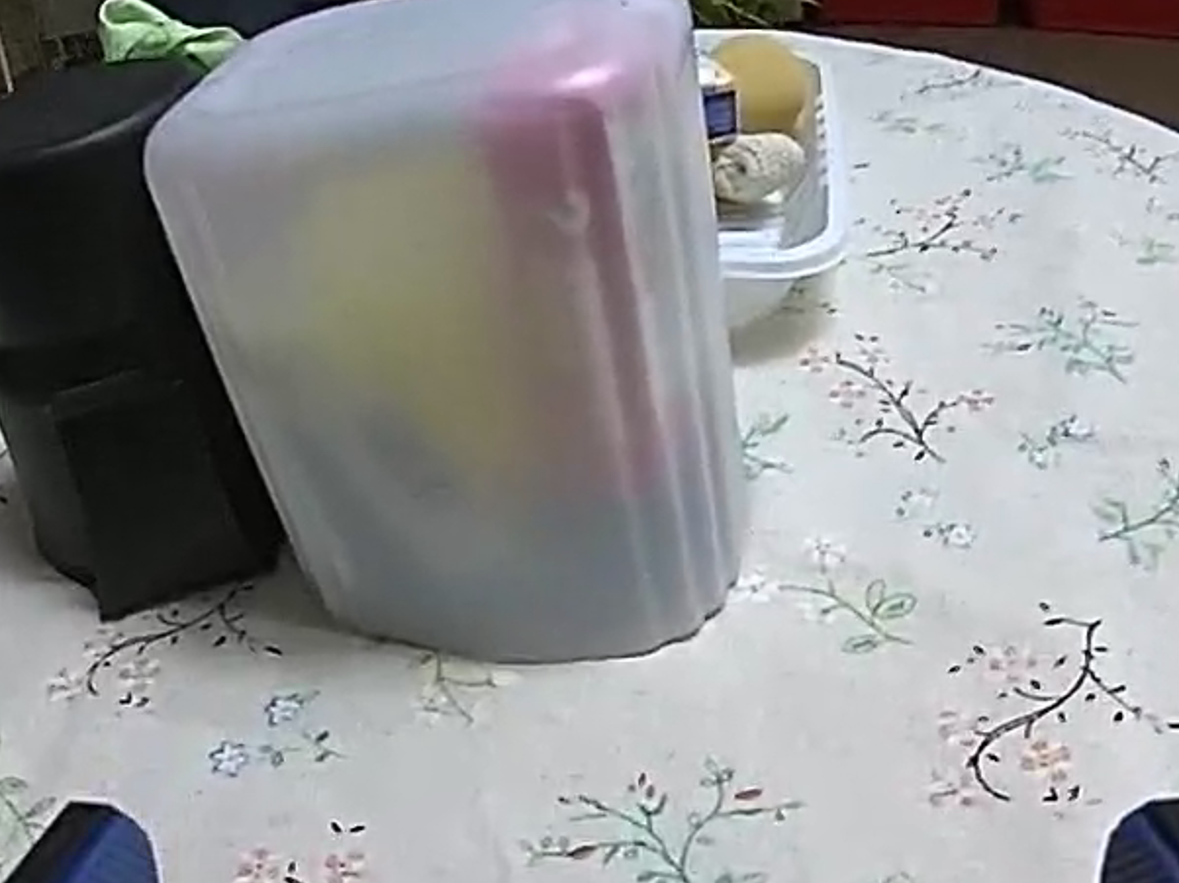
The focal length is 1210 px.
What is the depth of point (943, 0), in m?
1.91
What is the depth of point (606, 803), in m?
0.22
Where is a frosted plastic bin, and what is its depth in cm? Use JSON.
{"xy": [441, 216], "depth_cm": 20.3}
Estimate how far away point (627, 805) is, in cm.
22.3
